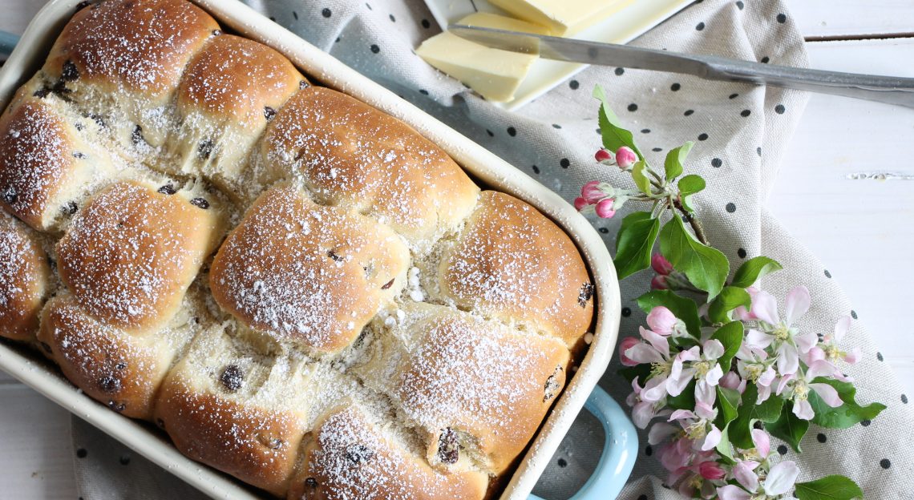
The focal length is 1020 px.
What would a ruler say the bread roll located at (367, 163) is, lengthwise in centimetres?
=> 10.0
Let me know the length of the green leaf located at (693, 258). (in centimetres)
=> 4.0
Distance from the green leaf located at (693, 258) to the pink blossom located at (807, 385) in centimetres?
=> 7.8
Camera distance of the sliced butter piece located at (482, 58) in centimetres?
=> 54.7
